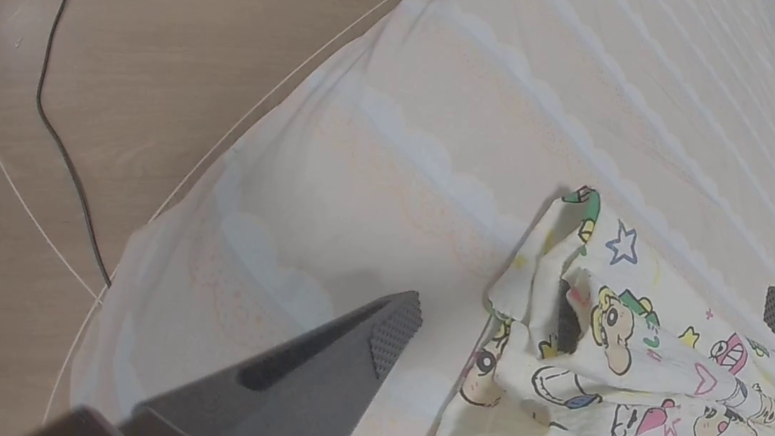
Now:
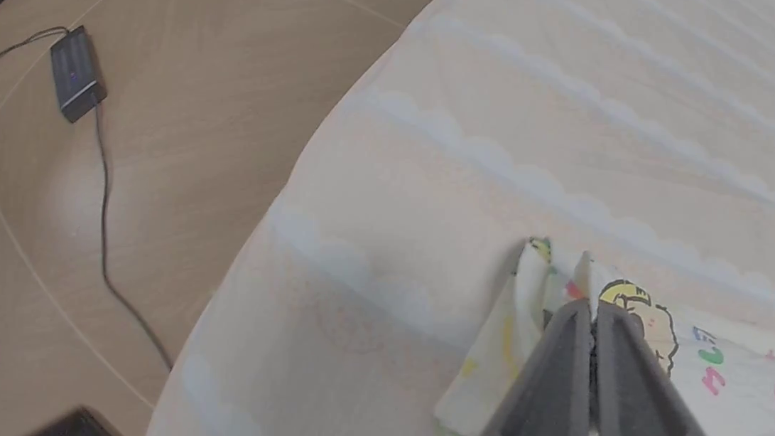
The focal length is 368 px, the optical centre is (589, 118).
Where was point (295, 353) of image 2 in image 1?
[372, 226]
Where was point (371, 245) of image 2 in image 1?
[452, 144]
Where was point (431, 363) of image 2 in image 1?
[488, 254]
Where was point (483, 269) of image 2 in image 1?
[533, 188]
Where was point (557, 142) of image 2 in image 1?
[593, 105]
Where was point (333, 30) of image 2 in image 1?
out of view
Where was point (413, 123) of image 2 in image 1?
[493, 51]
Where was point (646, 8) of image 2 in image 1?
[666, 17]
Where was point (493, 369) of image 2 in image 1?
[540, 266]
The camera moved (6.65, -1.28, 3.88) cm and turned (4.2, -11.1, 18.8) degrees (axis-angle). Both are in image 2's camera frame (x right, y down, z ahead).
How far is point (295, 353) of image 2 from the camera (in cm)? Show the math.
In image 1: (372, 226)
Lens distortion: too large to triangulate
Depth by eye ≈ 9.6 cm
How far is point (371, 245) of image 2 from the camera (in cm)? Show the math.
In image 1: (452, 144)
Lens distortion: too large to triangulate
Depth by eye ≈ 13.2 cm
